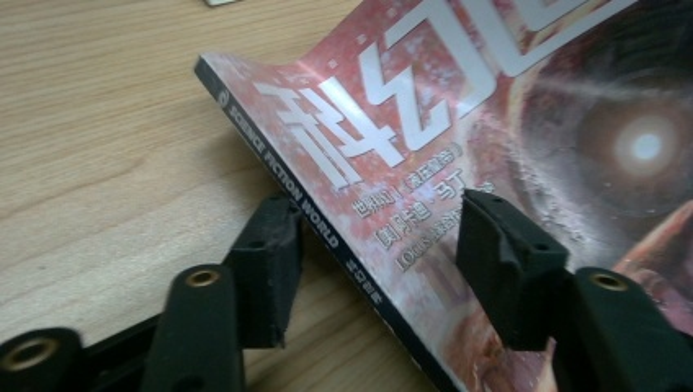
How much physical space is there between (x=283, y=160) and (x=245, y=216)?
2.9 cm

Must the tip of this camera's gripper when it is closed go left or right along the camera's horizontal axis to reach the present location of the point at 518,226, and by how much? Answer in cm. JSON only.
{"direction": "right", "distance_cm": 2.6}

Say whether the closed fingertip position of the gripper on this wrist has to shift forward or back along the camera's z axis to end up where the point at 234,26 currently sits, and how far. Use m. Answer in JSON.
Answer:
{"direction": "forward", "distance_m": 0.033}

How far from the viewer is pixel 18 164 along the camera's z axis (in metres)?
0.099

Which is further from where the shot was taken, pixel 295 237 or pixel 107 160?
pixel 107 160

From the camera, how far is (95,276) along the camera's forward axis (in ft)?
0.297

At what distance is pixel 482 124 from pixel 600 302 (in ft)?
0.246

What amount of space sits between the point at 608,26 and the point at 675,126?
0.036 m

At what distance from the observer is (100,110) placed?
11.3cm

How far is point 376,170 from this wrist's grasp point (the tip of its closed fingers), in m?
0.016

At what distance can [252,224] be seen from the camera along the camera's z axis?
76 mm

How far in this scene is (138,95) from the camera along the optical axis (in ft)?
0.389

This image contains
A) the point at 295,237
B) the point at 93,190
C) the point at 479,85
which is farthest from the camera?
the point at 479,85

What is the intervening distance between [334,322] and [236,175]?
55 mm

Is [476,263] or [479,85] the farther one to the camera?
[479,85]

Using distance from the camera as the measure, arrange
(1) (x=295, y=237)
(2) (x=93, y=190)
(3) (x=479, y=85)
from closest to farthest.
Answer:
(1) (x=295, y=237), (2) (x=93, y=190), (3) (x=479, y=85)

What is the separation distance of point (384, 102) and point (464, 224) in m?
0.062

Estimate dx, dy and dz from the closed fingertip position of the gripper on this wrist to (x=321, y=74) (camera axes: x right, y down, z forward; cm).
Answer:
(-1.9, -5.3, 1.9)

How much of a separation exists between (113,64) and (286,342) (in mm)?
110

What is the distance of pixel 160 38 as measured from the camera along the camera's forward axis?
0.436ft

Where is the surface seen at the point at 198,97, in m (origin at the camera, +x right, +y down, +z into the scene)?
(-0.053, -0.035, 0.125)

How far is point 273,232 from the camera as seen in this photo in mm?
72

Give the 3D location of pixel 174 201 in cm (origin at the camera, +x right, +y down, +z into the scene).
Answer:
(-5.1, 0.2, 10.5)

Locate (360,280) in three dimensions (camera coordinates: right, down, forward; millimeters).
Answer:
(3, 20, 87)

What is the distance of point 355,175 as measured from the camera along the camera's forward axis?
111 mm

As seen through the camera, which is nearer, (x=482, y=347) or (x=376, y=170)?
(x=482, y=347)

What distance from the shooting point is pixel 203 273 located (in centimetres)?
6.5
